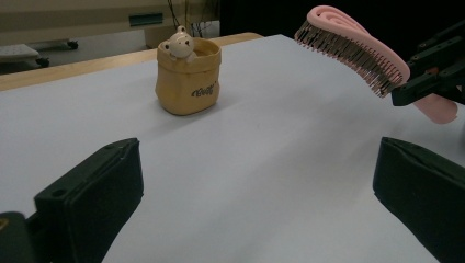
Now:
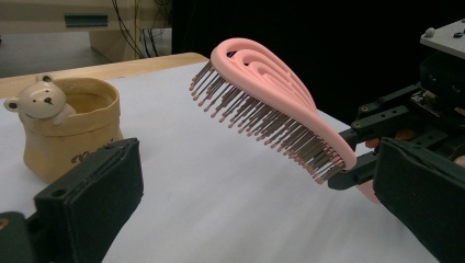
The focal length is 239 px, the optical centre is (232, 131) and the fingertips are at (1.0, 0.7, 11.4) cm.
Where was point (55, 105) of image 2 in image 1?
[190, 47]
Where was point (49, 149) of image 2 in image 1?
[180, 84]
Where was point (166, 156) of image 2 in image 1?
[247, 102]
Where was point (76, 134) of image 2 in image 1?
[197, 72]
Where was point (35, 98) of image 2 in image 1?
[180, 41]
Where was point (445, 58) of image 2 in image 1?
out of view
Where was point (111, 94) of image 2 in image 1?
[212, 49]
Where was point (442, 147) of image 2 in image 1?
out of view
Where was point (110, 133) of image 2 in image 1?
[214, 76]
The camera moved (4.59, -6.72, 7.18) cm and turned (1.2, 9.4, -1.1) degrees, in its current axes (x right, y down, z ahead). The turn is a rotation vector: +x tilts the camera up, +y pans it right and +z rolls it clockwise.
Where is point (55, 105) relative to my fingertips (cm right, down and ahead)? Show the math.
Same point in image 1: (190, 47)
Lens distortion: small
With the camera's turn undone = (190, 47) rotated by (-1.2, -9.4, 1.1) degrees = (150, 48)
Parallax in x = 150 - 55 = 95 px
Pixels from centre = 150 - 232 = -82 px
Depth = (focal length × move right - pixels from centre × move ahead) / parallax = (239 × 4.59 - (-82) × 7.18) / 95 = (1097.01 - (-588.76)) / 95 = 1685.77 / 95 = 17.7 cm
Right of the camera ≈ -13.3 cm
Down from the camera ≈ -2.0 cm
Offset = (right, down, depth) - fingertips = (-13.3, -2.0, 17.7) - (1.0, 0.7, 11.4) = (-14.3, -2.7, 6.3) cm
Is that point where the fingertips would close? no
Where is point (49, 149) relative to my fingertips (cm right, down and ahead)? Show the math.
Same point in image 1: (180, 84)
Lens distortion: small
With the camera's turn undone = (180, 84) rotated by (-1.2, -9.4, 1.1) degrees = (138, 86)
Parallax in x = 138 - 49 = 89 px
Pixels from centre = 138 - 232 = -94 px
Depth = (focal length × move right - pixels from centre × move ahead) / parallax = (239 × 4.59 - (-94) × 7.18) / 89 = (1097.01 - (-674.92)) / 89 = 1771.93 / 89 = 19.9 cm
Right of the camera ≈ -15.4 cm
Down from the camera ≈ 1.5 cm
Offset = (right, down, depth) - fingertips = (-15.4, 1.5, 19.9) - (1.0, 0.7, 11.4) = (-16.4, 0.8, 8.5) cm
Is that point where the fingertips would close? no
